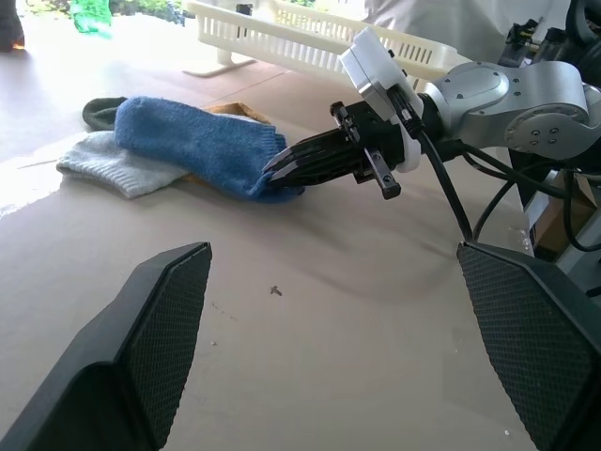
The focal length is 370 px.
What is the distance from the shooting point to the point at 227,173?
0.304 meters

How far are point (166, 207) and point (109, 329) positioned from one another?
0.225 m

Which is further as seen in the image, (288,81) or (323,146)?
(288,81)

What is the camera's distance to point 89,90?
422mm

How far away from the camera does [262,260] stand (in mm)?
248

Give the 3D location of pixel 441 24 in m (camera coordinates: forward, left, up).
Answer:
(0.918, -0.355, 0.513)

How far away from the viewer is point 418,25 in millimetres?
910

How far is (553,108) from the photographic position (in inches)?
9.80

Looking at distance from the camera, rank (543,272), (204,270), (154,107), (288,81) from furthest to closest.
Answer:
(288,81), (154,107), (204,270), (543,272)

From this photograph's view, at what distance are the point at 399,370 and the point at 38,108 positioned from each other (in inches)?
15.98

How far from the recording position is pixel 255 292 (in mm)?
224

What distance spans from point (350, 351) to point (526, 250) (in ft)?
0.660

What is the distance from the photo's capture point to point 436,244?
0.988ft

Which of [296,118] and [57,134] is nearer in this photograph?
[57,134]

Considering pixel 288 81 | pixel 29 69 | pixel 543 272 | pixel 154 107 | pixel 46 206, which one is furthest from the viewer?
pixel 288 81

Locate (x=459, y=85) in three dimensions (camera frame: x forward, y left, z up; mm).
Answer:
(267, -116, 104)

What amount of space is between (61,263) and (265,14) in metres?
0.535

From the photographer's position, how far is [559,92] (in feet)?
0.816

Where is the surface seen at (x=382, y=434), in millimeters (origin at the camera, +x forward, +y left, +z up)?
(170, -38, -96)

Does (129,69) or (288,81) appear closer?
(129,69)

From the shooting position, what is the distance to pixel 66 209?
251 millimetres

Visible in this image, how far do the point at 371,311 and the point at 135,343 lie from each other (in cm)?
18.5

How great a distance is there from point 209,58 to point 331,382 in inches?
22.59
